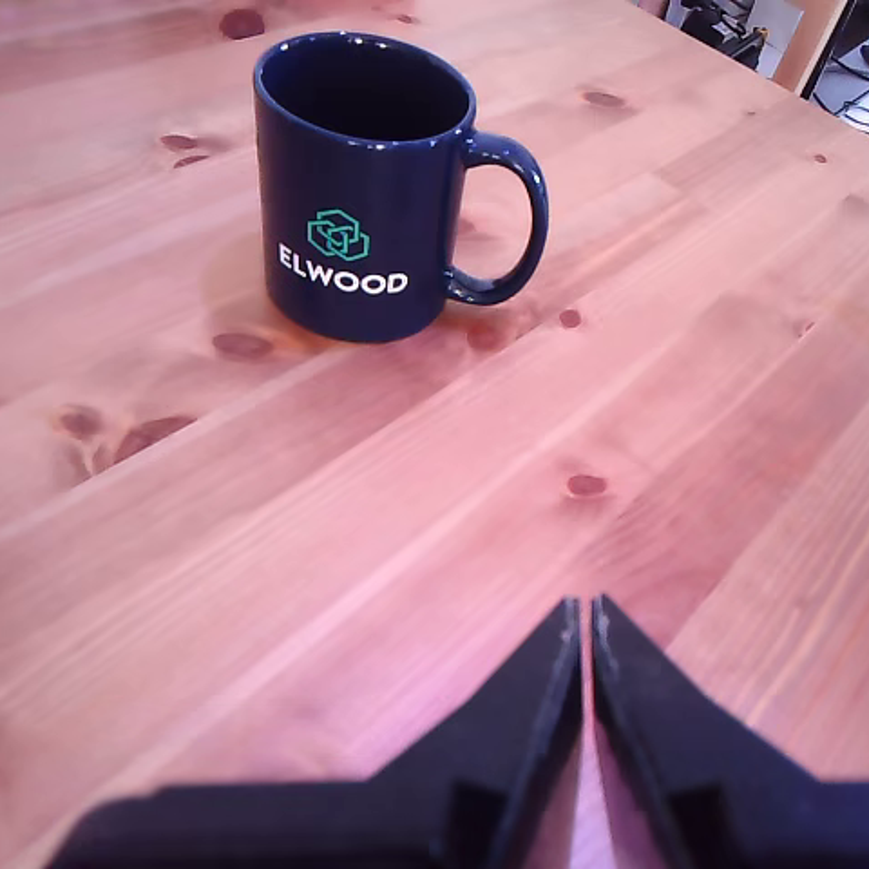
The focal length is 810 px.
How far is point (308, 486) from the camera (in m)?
0.305
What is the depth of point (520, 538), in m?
0.310
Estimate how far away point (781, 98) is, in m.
0.617
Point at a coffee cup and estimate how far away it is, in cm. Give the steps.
Location: (368, 190)
Edges: (394, 38), (412, 334)
Span in the image = √((412 − 394)² + (334 − 38)²) = 297 px
Real span ≈ 12.1 cm
Distance from the camera = focal length × real span / span in the image = 810 × 12.1 / 297 = 33.0 cm
